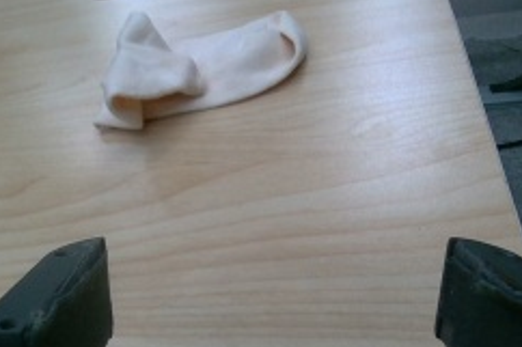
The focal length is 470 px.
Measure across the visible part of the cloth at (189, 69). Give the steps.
Real size ≈ 9.2 cm
Opposite edges: (108, 71), (293, 68)
Size in pixels = sqrt((293 - 108)^2 + (71 - 68)^2) = 185 px
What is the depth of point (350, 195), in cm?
17.3
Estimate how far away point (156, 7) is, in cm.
34.9
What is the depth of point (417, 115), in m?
0.195
